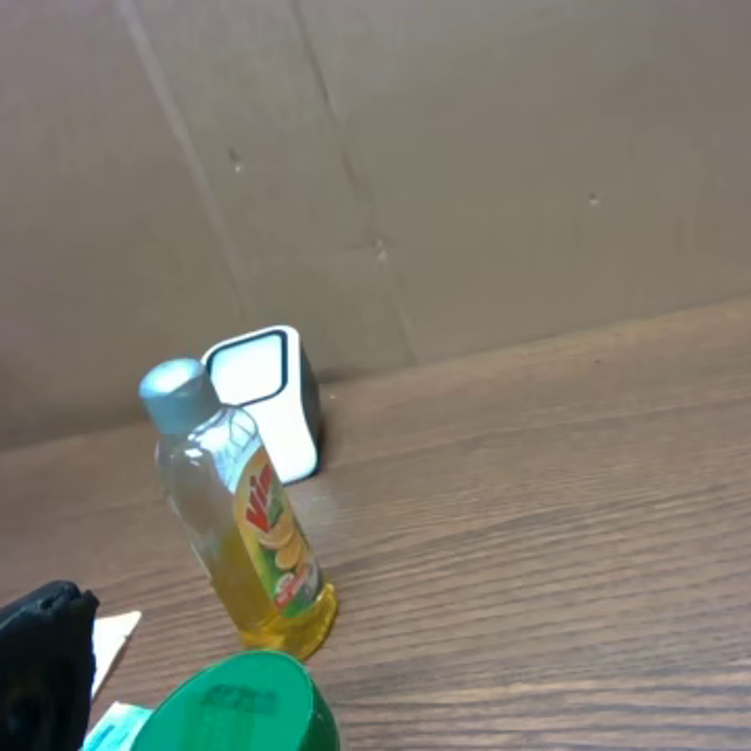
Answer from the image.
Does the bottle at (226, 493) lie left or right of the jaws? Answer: left
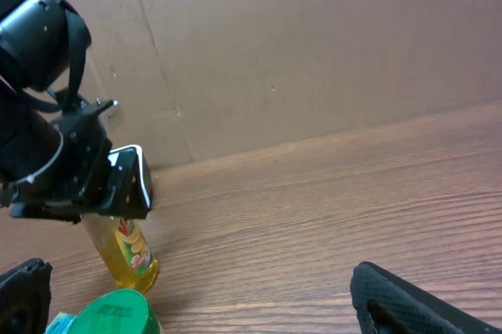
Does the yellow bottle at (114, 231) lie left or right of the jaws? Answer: left
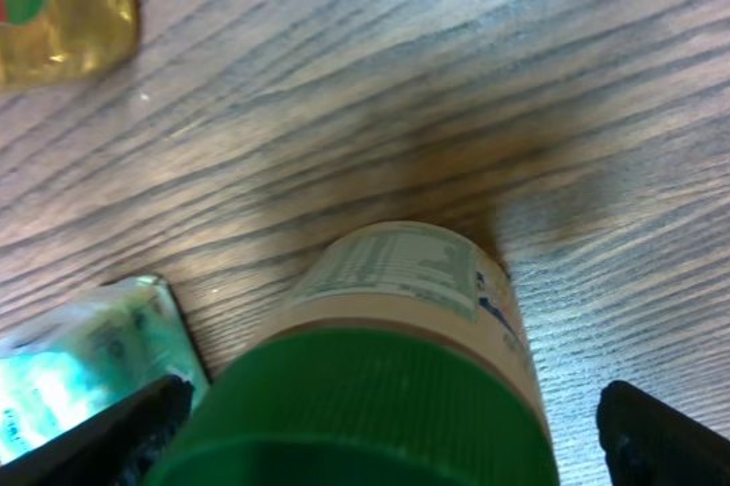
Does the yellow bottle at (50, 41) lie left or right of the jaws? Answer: left
